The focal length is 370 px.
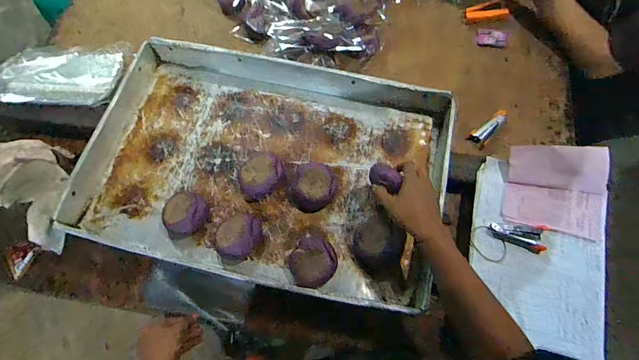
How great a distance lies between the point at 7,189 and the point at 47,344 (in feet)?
3.615

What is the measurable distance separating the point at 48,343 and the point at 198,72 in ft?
4.409

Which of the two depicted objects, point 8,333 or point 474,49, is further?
point 8,333

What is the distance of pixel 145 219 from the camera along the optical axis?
66.6cm

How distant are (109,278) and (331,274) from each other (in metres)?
0.405

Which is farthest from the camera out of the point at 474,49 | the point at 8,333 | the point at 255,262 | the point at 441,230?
the point at 8,333

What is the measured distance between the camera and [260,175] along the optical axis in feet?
2.203

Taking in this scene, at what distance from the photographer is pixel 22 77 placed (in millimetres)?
757

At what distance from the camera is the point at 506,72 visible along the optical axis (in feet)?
2.719

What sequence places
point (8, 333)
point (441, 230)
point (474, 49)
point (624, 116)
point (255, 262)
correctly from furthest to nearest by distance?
1. point (8, 333)
2. point (624, 116)
3. point (474, 49)
4. point (255, 262)
5. point (441, 230)

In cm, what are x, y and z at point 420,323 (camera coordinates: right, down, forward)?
(16.7, 23.6, 61.5)

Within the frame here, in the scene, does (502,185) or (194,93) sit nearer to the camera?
(502,185)

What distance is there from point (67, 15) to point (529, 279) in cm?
115.5

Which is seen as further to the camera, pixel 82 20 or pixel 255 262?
pixel 82 20

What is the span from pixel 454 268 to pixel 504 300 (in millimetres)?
187

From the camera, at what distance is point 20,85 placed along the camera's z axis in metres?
0.749

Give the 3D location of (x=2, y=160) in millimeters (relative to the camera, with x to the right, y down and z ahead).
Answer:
(-581, -36, 687)

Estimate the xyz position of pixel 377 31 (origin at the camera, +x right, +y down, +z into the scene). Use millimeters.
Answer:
(130, -335, 843)

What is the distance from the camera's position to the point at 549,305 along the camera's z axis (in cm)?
61.2

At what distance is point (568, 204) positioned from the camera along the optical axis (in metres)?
0.671

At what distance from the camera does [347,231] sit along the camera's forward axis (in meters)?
0.667

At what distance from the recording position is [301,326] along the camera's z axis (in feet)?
2.102

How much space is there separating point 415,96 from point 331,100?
0.166 meters
